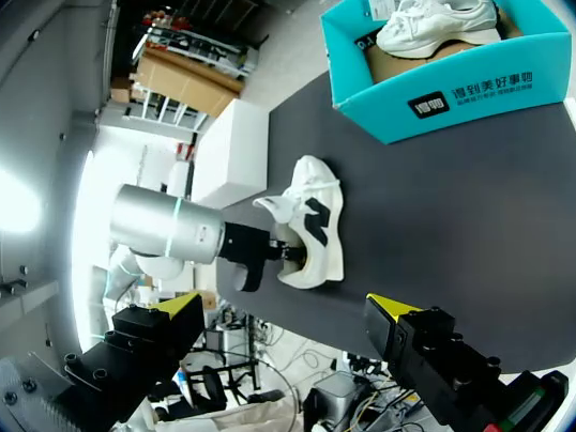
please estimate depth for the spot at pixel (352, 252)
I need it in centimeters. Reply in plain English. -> The range from the camera to the spot at pixel (352, 252) is 43.1 centimeters.
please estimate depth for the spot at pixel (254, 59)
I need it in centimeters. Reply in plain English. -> The range from the camera to the spot at pixel (254, 59) is 289.1 centimeters.
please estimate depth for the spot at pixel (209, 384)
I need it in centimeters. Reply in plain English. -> The range from the camera to the spot at pixel (209, 384) is 181.7 centimeters.
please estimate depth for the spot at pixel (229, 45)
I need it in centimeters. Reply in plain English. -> The range from the camera to the spot at pixel (229, 45) is 275.6 centimeters.
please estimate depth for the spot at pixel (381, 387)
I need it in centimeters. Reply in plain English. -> The range from the camera to the spot at pixel (381, 387) is 82.4 centimeters.
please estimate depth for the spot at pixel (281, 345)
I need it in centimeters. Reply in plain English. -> The range from the camera to the spot at pixel (281, 345) is 170.6 centimeters.
